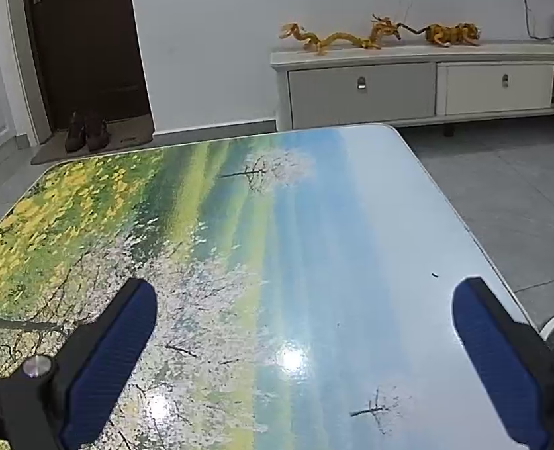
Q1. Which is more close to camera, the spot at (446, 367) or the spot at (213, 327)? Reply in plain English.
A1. Looking at the spot at (446, 367) and the spot at (213, 327), what sits nearer the lens is the spot at (446, 367).

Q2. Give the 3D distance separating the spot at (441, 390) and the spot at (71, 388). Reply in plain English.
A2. A straight line from the spot at (441, 390) to the spot at (71, 388) would be 22.8 cm long.

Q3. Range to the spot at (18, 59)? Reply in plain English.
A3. The camera is separated from the spot at (18, 59) by 201.4 cm.

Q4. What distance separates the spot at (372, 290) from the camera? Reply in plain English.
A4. The distance between the lens and the spot at (372, 290) is 32.0 cm.

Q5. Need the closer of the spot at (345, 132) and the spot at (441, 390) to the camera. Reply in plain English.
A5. Of the spot at (345, 132) and the spot at (441, 390), nearest the camera position is the spot at (441, 390).

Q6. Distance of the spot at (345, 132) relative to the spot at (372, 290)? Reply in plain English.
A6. Between the spot at (372, 290) and the spot at (345, 132), the distance is 34.6 cm.

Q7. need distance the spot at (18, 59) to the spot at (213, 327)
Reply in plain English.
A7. The actual distance between the spot at (18, 59) and the spot at (213, 327) is close to 255.7 cm.

